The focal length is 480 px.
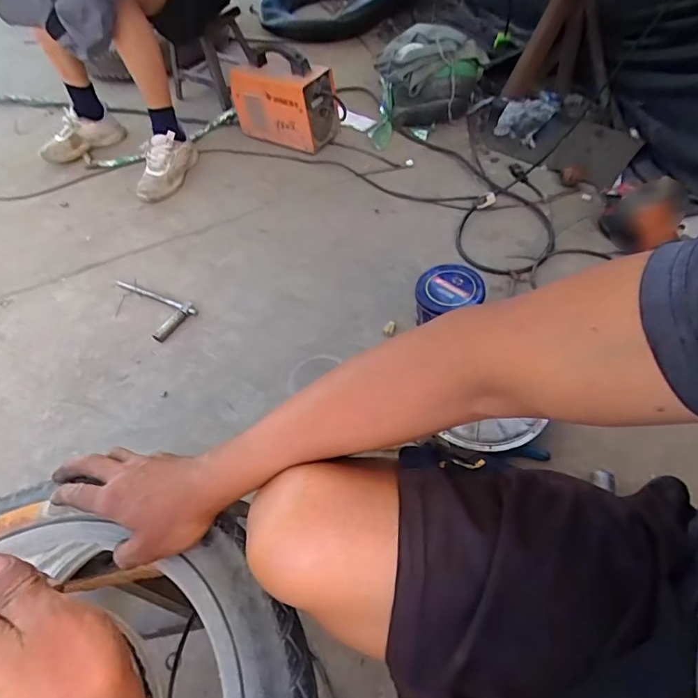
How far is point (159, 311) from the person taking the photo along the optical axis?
1.01 metres

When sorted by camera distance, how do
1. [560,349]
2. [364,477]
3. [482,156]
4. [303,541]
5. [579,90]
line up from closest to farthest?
[560,349] → [303,541] → [364,477] → [579,90] → [482,156]

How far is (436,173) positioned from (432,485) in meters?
0.85

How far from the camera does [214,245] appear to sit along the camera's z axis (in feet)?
3.57

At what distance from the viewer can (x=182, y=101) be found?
134.4cm

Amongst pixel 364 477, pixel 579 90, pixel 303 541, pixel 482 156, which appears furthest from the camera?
pixel 482 156

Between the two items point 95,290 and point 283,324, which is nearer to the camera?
point 283,324

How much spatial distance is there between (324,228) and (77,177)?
71.9 cm

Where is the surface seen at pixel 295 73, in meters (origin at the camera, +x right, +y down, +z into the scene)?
(-0.114, -0.580, 1.033)

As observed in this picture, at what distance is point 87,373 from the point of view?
3.089 feet

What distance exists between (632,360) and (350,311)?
28.47 inches

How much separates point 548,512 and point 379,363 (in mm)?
180

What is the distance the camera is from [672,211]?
34.44 inches

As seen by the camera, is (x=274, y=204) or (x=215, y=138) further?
(x=215, y=138)

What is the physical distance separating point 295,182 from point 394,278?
1.177 ft

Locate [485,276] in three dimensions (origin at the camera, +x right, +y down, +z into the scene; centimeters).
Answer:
(26.3, -13.9, 93.7)

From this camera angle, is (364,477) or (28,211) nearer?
(364,477)

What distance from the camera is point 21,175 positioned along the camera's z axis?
52.07 inches

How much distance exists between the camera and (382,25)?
1.09 meters

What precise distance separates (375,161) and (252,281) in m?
0.41

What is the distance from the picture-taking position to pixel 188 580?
1.353 feet

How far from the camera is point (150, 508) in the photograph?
403 millimetres

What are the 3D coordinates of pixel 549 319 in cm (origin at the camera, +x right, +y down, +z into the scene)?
(11.4, -1.7, 27.6)
